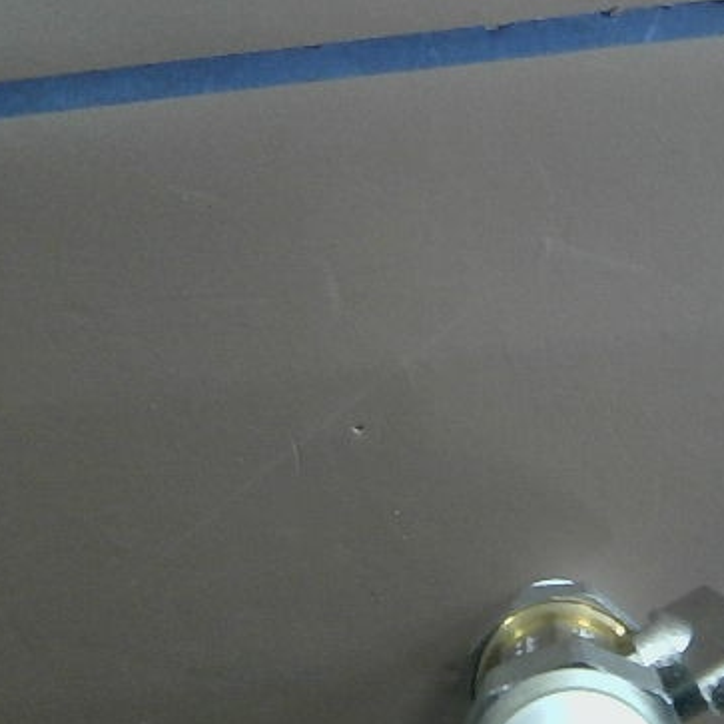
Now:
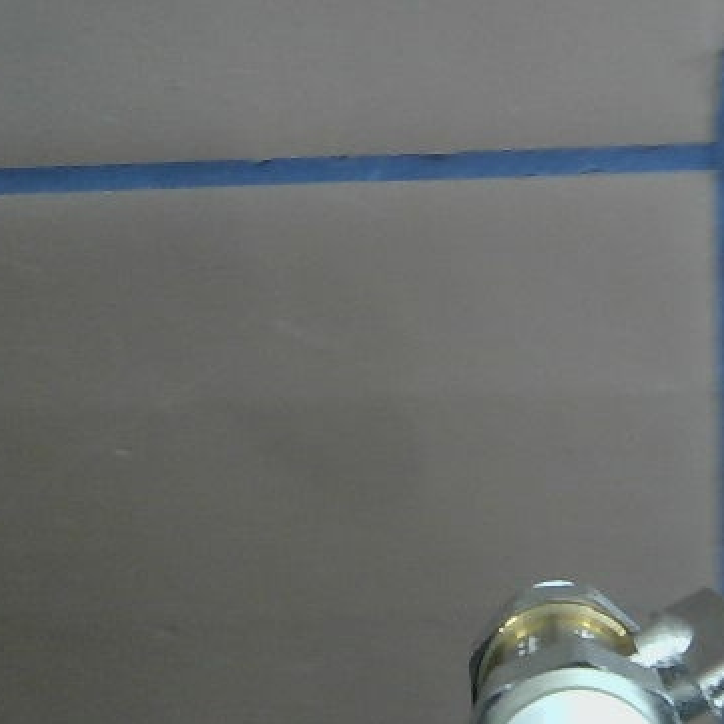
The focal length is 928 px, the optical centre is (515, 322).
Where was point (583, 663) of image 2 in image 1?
moved
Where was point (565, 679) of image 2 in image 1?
moved
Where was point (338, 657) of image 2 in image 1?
hidden
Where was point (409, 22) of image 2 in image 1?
out of view
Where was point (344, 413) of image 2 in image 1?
[642, 355]
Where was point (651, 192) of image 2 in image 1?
out of view
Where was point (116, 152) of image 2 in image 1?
[301, 32]
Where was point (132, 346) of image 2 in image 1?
[346, 287]
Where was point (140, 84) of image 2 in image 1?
out of view
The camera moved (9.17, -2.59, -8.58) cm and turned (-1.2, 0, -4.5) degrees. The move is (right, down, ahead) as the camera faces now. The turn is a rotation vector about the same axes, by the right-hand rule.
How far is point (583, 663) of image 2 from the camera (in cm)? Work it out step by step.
In image 1: it moved, so can't triangulate
Depth by eye ≈ 17.2 cm
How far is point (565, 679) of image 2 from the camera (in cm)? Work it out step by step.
In image 1: it moved, so can't triangulate
Depth by eye ≈ 16.9 cm
